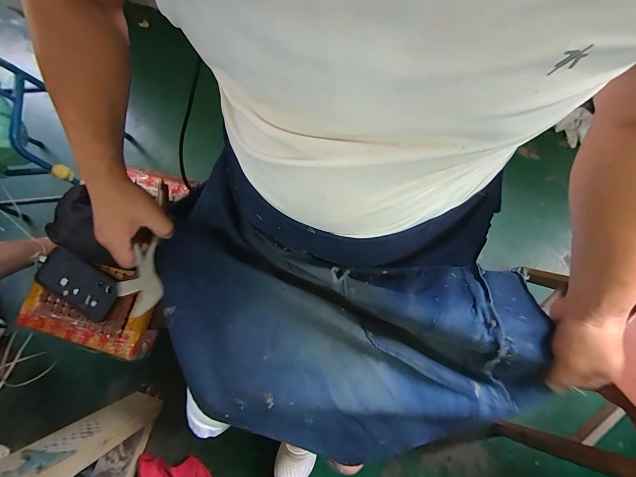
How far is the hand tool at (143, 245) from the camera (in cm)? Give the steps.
Edge pixels: (160, 182), (153, 307)
Physical span parallel to the image plane ≈ 16.8 cm
Span in the image = √((160 − 153)² + (307 − 182)²) = 125 px
Focal length ≈ 280 px
Depth = focal length × physical span / span in the image = 280 × 16.8 / 125 = 37.6 cm
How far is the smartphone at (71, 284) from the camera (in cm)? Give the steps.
Edge pixels: (45, 259), (114, 306)
Physical span parallel to the image plane ≈ 16.3 cm
Span in the image = √((114 − 45)² + (306 − 259)²) = 83 px
Depth = focal length × physical span / span in the image = 280 × 16.3 / 83 = 55.0 cm
